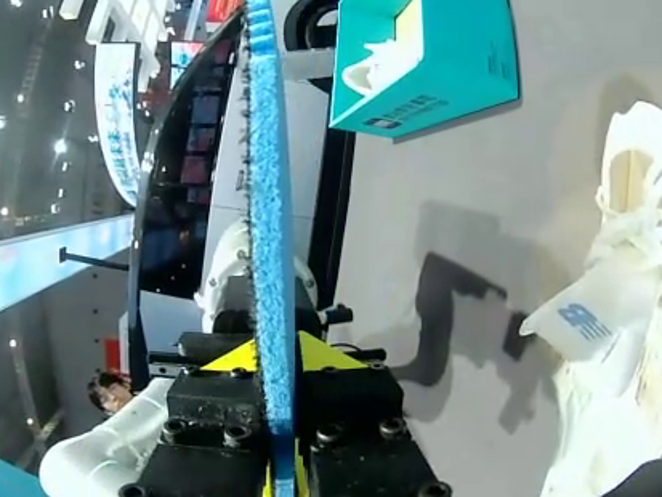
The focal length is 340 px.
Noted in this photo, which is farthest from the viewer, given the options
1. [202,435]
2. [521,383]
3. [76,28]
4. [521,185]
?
[76,28]

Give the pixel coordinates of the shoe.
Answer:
[645, 307]

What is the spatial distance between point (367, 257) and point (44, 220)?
22.688ft

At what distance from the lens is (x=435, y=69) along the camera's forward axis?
302mm

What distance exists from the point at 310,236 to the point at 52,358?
6.930m

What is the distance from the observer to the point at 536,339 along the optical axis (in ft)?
0.956

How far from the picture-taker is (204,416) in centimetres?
7.0

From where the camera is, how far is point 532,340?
0.296m

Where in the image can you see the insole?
[265, 130]

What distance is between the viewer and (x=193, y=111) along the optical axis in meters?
2.338

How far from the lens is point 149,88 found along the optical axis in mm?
5441

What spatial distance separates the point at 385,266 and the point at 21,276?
22.283 ft

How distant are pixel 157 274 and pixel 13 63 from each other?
4.888m

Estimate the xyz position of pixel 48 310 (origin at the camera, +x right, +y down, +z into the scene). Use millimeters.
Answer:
(-5801, 1512, 5245)

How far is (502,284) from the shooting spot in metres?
0.355

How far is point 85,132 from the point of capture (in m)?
5.412

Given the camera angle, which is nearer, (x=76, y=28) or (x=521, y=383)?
(x=521, y=383)

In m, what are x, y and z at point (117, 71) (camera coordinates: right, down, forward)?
(-4.257, -3.552, 5.198)

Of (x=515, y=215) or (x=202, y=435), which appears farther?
(x=515, y=215)
